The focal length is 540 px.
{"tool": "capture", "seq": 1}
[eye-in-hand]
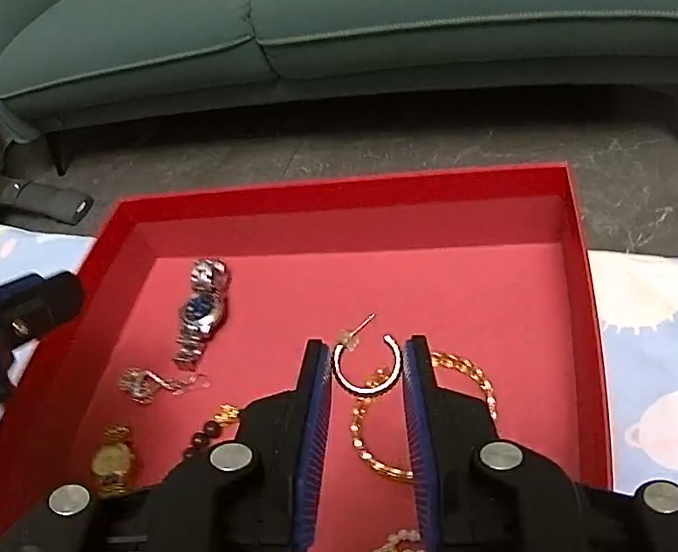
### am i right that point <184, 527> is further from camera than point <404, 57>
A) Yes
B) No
B

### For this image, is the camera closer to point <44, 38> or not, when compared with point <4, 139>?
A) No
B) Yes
B

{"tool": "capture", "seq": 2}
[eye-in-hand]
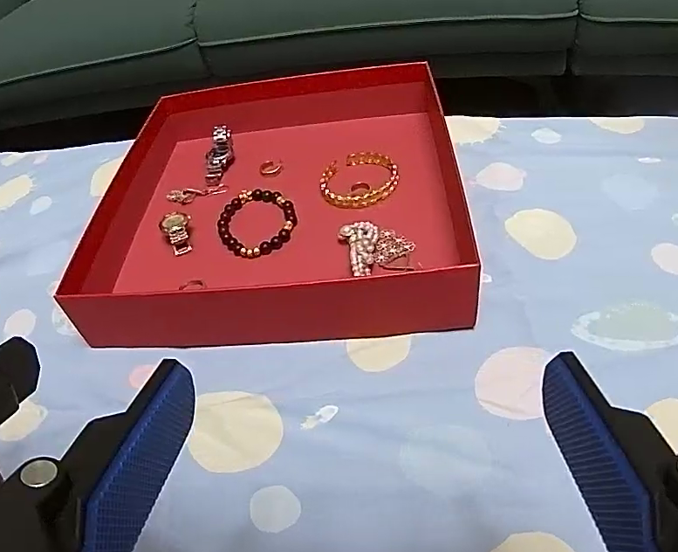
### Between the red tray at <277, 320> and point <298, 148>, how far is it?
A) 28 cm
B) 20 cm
B

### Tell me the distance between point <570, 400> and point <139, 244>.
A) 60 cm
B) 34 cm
B

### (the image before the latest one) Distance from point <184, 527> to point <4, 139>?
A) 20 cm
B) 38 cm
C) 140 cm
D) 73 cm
C

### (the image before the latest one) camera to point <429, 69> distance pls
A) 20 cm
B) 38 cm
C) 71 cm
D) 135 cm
C

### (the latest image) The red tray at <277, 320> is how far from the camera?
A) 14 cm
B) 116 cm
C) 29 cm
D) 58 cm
C

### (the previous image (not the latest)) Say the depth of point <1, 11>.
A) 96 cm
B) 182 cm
A

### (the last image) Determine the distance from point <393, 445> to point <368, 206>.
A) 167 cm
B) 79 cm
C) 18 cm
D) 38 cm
C

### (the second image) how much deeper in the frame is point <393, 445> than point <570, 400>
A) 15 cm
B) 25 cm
A

